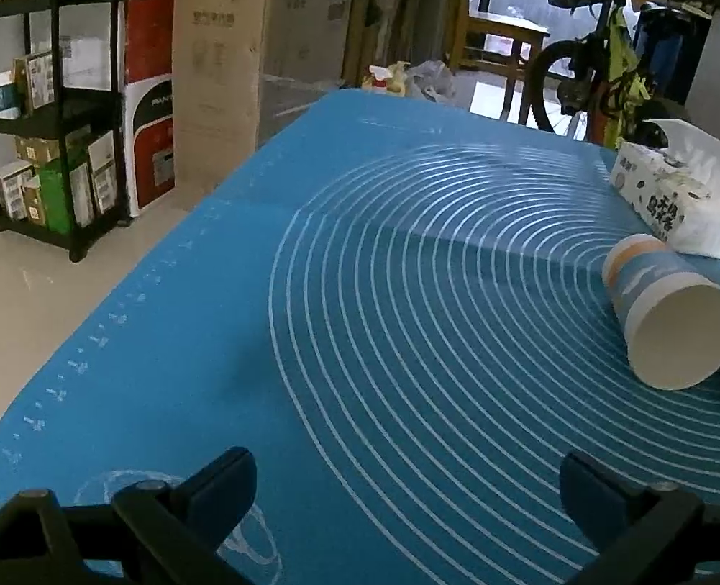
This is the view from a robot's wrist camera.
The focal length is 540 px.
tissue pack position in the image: (684, 196)
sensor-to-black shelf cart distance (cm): 95
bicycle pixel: (597, 53)
